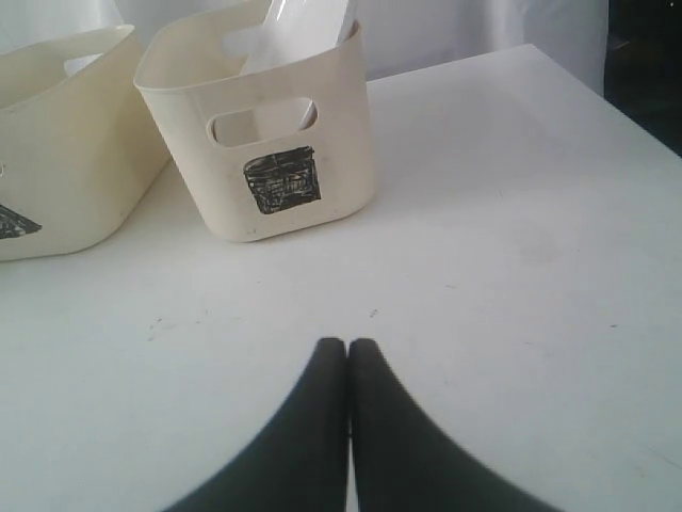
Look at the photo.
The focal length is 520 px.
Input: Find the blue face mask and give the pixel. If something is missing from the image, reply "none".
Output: none
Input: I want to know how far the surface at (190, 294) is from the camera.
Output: 16.7 inches.
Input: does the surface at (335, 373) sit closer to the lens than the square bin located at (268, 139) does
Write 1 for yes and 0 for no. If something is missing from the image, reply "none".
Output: 1
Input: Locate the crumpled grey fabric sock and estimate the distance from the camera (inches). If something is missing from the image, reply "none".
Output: none
